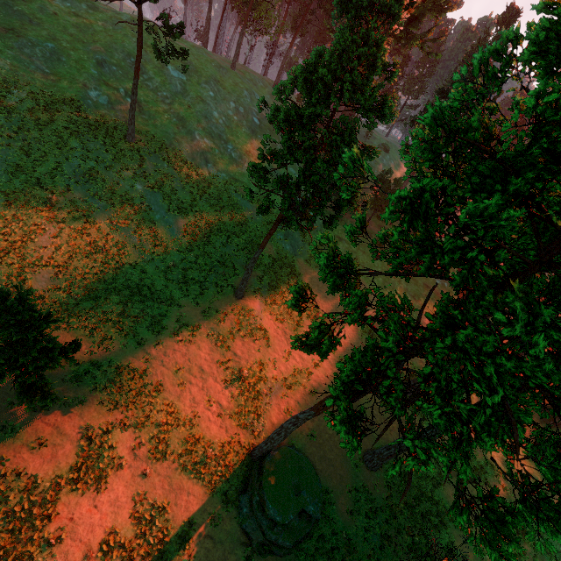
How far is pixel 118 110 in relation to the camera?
31.7m

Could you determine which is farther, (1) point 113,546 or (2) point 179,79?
(2) point 179,79

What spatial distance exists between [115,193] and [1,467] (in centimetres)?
2215

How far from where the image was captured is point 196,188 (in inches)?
1302

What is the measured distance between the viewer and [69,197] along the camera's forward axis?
24.6 metres

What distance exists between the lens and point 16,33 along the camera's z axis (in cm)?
2841

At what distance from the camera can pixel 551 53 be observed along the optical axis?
5242mm

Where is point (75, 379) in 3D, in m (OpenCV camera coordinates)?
(-13.21, 6.37, 18.11)

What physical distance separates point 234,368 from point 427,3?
62549 millimetres

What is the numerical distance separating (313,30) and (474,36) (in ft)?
138

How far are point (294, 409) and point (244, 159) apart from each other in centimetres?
3369

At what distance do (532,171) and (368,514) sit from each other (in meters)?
23.5

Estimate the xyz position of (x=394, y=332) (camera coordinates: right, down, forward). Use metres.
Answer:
(2.89, 1.33, 7.14)

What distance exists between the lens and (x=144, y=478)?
1628 centimetres

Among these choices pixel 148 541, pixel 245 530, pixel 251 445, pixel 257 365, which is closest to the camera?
pixel 148 541

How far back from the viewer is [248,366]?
922 inches

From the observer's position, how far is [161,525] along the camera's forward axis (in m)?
15.2

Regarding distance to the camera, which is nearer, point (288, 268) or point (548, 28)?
point (548, 28)

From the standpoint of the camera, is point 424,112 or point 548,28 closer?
point 548,28

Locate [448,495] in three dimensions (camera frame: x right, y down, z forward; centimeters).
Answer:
(1389, 1781, 2322)

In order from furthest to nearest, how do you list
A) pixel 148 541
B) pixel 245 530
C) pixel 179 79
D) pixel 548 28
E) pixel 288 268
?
pixel 179 79 > pixel 288 268 > pixel 245 530 > pixel 148 541 > pixel 548 28

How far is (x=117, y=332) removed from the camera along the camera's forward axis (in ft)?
69.7

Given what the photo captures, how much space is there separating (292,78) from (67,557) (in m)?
25.7
